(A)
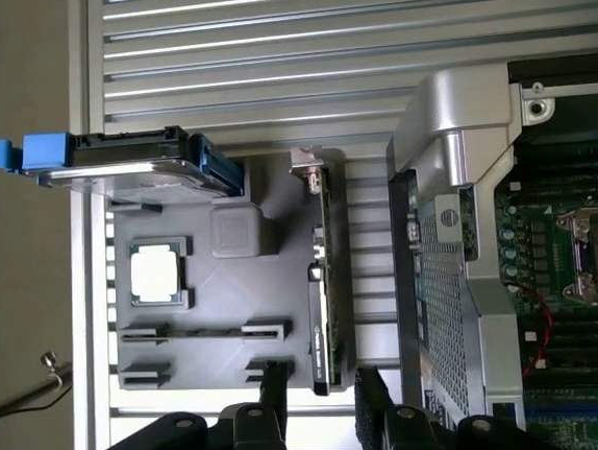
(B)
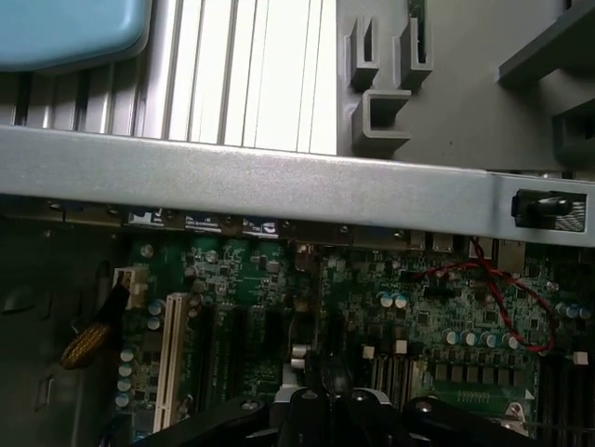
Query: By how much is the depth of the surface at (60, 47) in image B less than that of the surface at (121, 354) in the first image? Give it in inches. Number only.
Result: 6.0
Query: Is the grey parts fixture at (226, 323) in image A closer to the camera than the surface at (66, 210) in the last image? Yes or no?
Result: No
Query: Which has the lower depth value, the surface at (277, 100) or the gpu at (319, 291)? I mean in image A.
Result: gpu at (319, 291)
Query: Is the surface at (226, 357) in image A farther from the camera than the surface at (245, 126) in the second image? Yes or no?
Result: Yes
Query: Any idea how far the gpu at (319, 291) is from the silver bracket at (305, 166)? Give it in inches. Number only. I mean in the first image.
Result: 3.5
